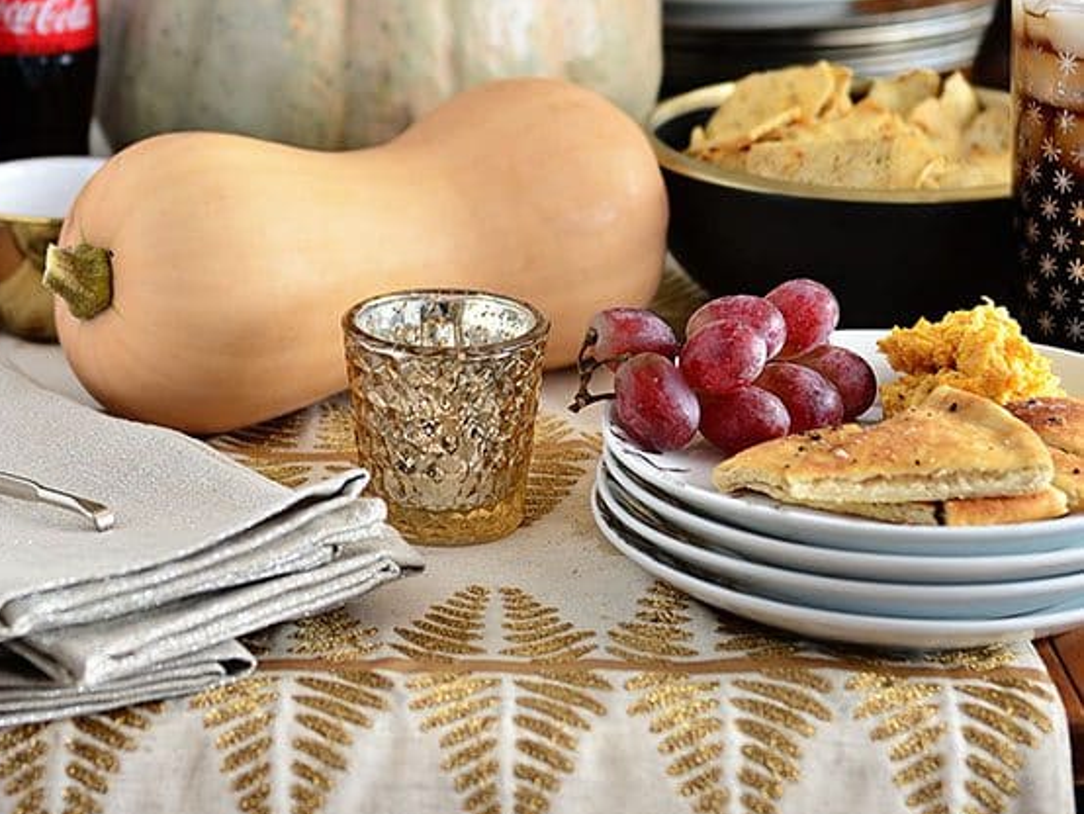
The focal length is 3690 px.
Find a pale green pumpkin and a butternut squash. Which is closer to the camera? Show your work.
Pale green pumpkin: pixel (366, 0), depth ≈ 164.5 cm
Butternut squash: pixel (339, 231), depth ≈ 147.8 cm
Depths: 147.8 < 164.5
Answer: butternut squash
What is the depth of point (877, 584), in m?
1.26
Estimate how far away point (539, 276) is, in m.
1.51
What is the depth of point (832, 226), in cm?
149.3
